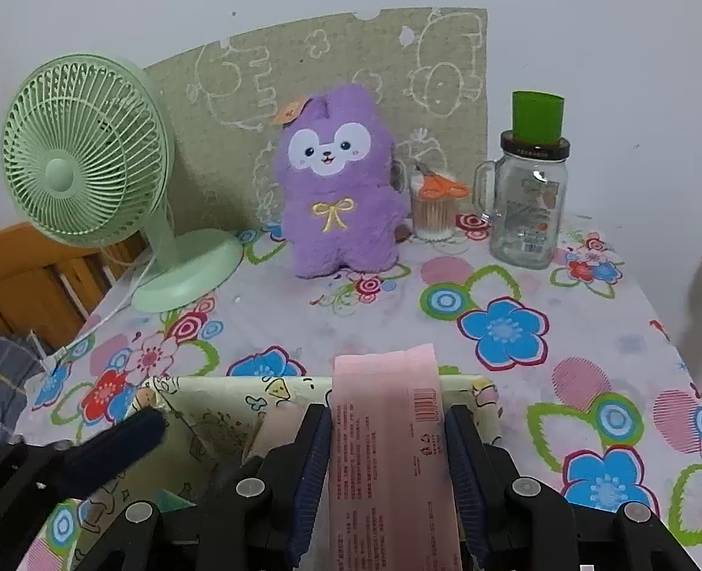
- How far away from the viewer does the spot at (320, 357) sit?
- approximately 33 cm
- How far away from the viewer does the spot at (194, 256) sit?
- approximately 47 cm
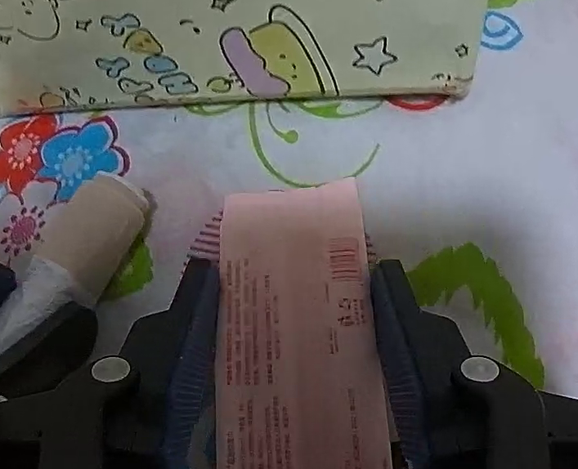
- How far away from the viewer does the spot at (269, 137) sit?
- approximately 17 cm
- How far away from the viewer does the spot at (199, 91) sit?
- approximately 17 cm
